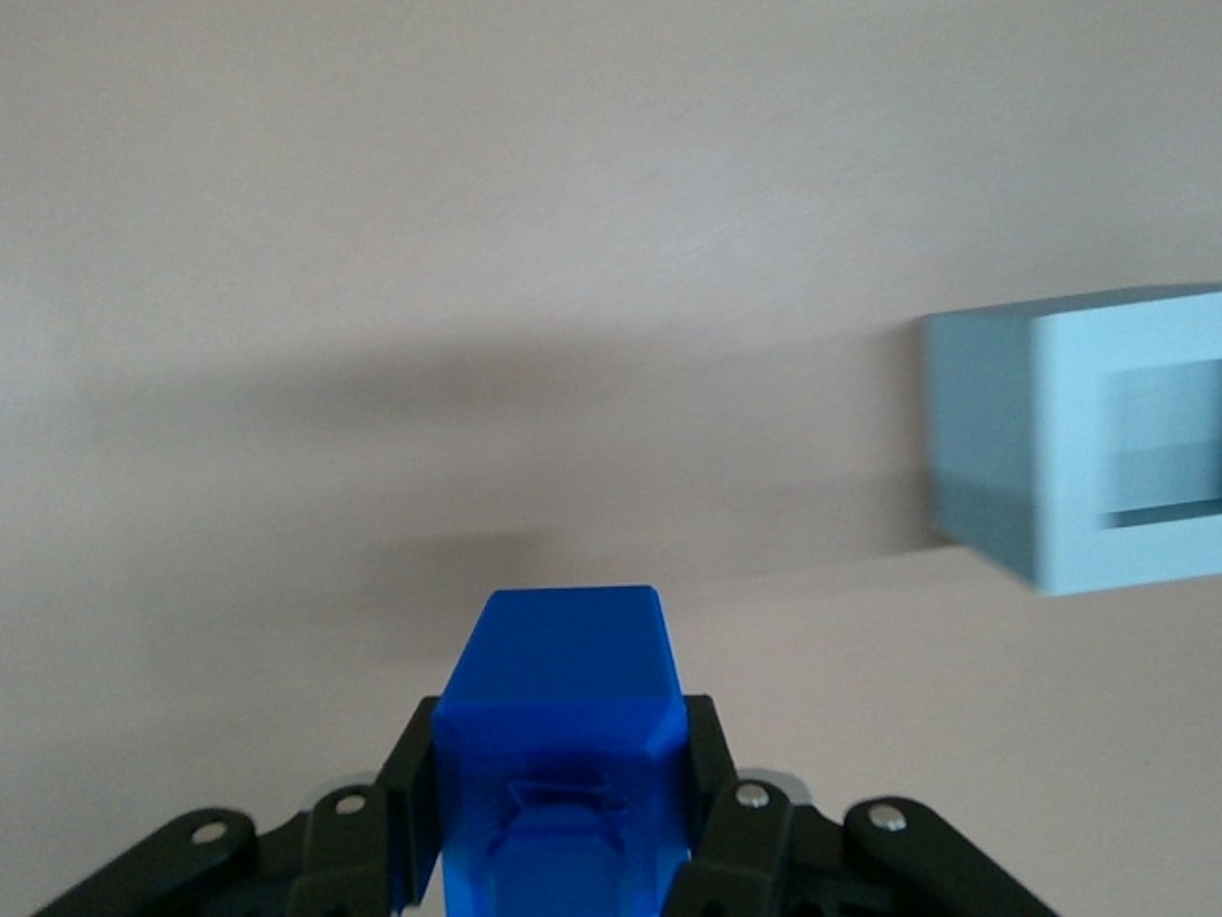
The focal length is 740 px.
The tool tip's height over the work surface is 158 mm.
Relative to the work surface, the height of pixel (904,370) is 0 mm.
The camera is 300 mm above the work surface.
